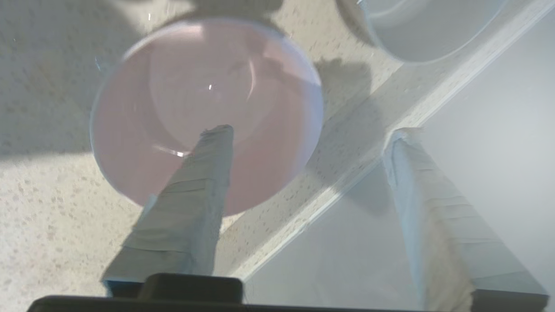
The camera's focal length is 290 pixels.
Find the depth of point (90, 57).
It's 155 mm away.

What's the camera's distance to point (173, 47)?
I'd say 169 mm.

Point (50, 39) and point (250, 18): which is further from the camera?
It would be point (250, 18).

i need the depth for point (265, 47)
The camera is 180 mm from point (265, 47).

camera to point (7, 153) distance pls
Depth: 162 mm.

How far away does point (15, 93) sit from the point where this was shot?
150 mm from the camera.

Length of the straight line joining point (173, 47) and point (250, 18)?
It comes to 50 mm.

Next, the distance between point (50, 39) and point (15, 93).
It comes to 34 mm.

